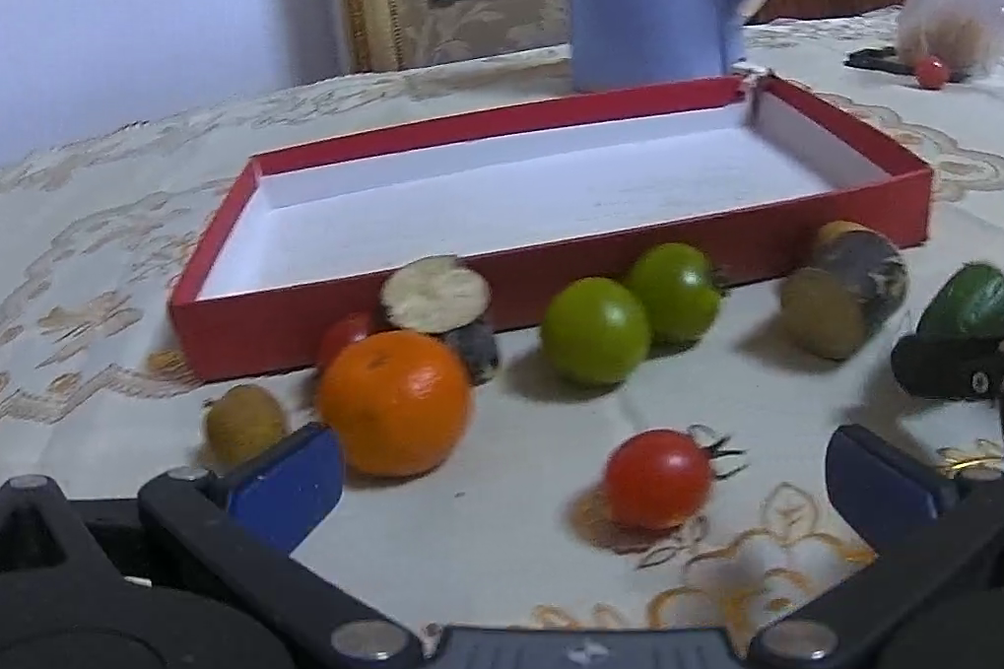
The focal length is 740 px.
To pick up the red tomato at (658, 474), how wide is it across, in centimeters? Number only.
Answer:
2.7
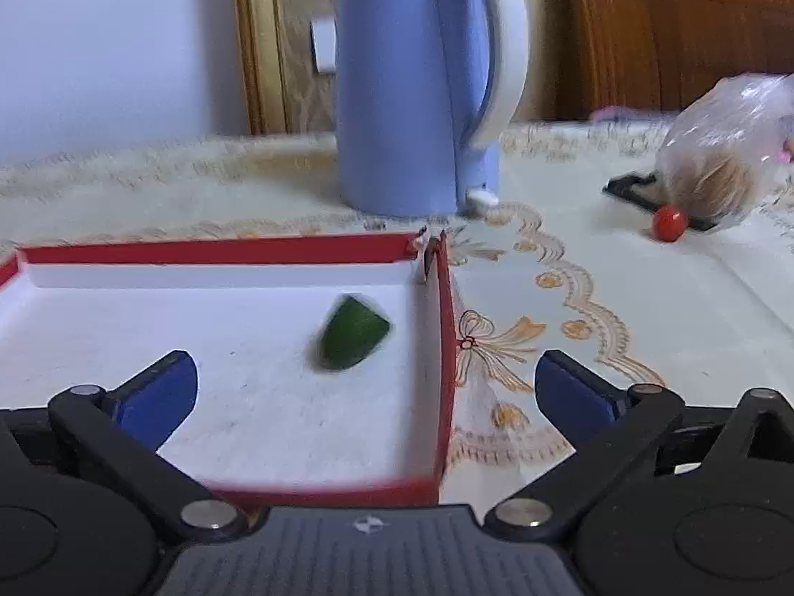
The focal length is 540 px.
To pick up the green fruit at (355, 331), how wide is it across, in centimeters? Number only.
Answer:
2.7
